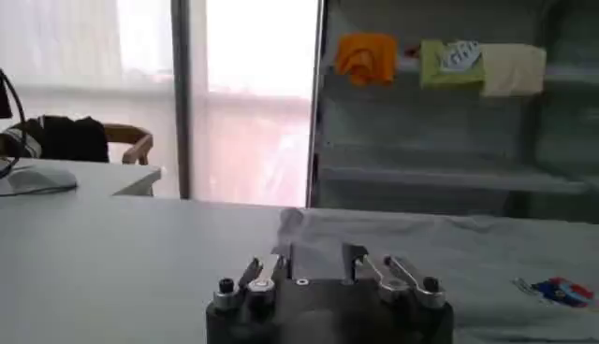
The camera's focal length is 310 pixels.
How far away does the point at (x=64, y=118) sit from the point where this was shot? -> Approx. 1.44 m.
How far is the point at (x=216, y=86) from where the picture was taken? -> Approx. 1.60 m.
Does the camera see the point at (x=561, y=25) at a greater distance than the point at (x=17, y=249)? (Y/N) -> Y.
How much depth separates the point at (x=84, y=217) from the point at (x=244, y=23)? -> Approx. 1.06 m.
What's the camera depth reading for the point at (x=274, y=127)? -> Approx. 1.61 m.
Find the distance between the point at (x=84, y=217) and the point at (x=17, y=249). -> Approx. 0.09 m.
